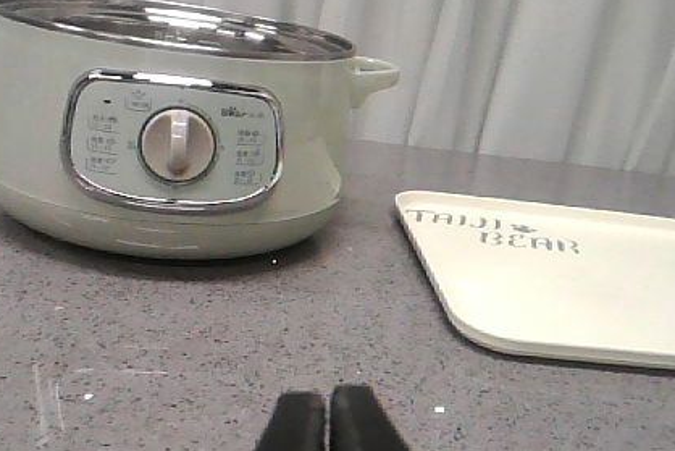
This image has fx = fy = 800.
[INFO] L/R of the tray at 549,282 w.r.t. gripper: Right
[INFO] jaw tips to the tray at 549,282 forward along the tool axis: 0.384m
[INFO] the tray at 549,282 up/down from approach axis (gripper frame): Down 0.151m
